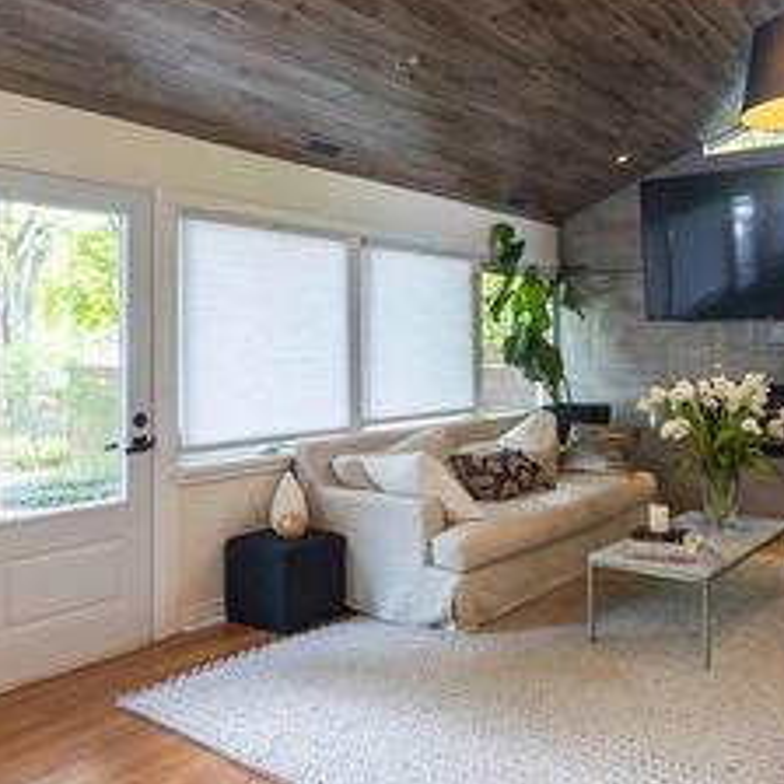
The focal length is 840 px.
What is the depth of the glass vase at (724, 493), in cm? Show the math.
Edges: (721, 468), (721, 526)
Physical span ≈ 27.7 cm
Apparent span = 526 - 468 = 58 px
Depth = focal length * physical span / apparent span = 840 * 27.7 / 58 = 401.2 cm
